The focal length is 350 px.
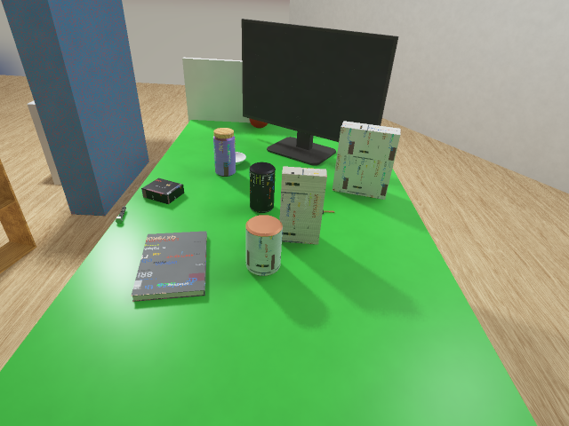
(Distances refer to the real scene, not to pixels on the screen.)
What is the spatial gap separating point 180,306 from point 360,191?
0.62 metres

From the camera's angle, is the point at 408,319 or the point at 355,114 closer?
the point at 408,319

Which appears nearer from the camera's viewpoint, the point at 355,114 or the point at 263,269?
the point at 263,269

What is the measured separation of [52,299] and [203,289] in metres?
1.43

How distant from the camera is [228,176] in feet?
3.64

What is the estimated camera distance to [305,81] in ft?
3.86

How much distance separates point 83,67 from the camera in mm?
1970

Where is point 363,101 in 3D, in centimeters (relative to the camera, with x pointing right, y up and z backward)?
(24.5, 34.7, -109.9)

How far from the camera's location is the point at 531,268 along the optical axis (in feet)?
6.81

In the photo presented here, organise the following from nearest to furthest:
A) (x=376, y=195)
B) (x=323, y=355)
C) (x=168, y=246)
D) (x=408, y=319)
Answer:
(x=323, y=355)
(x=408, y=319)
(x=168, y=246)
(x=376, y=195)

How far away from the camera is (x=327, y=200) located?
3.345ft

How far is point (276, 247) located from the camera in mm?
708

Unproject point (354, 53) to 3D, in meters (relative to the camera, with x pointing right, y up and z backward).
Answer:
(0.208, 0.475, -1.052)

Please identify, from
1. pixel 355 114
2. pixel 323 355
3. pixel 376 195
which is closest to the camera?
pixel 323 355

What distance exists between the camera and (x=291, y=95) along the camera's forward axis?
1231mm

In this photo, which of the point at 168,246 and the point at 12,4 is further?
the point at 12,4

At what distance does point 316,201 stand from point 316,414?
1.365ft

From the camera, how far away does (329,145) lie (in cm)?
138.1

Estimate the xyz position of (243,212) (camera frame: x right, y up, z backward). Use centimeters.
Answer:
(-11.0, 0.1, -94.2)

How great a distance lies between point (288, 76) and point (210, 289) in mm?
814

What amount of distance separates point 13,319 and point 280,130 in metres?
1.46

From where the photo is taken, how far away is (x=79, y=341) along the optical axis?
586mm

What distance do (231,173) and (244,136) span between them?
359 millimetres
